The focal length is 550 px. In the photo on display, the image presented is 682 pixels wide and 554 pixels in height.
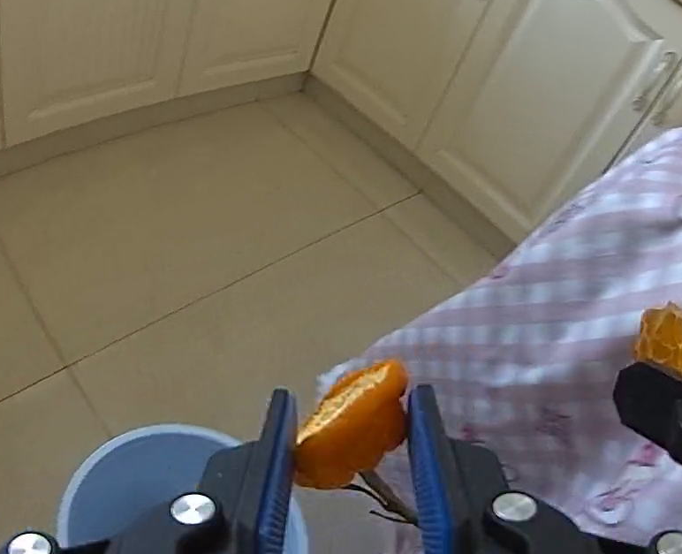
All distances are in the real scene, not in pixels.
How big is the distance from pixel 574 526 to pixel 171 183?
1.155 meters

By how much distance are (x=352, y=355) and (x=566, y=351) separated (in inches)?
28.73

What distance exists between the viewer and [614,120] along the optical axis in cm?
95.0

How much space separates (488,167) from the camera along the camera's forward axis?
1207 millimetres

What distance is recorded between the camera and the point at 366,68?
4.369ft

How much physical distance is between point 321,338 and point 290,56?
0.793 metres

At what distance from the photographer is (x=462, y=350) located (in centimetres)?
35.5

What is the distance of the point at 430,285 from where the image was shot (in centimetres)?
117.5

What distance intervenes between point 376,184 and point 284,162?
0.237 m

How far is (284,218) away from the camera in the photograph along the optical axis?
1.168 meters

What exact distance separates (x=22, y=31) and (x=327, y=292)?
770 mm

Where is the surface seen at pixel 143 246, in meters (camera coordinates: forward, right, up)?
(0.994, -0.377, 0.057)

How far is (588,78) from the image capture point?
3.117 ft

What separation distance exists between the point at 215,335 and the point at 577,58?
87.1cm

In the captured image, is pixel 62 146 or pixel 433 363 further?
pixel 62 146

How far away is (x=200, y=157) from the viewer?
3.960 ft

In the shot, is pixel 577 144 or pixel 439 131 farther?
pixel 439 131

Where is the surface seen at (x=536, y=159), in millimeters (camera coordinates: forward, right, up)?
(1111, 425, 254)

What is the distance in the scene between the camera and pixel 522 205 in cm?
118.3

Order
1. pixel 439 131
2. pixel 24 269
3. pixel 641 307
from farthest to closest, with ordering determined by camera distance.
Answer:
pixel 439 131, pixel 24 269, pixel 641 307

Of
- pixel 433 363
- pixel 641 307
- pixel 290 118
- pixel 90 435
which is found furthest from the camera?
pixel 290 118

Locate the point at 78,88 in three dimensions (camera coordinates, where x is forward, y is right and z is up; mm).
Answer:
(966, -534, 379)

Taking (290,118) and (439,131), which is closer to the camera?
(439,131)
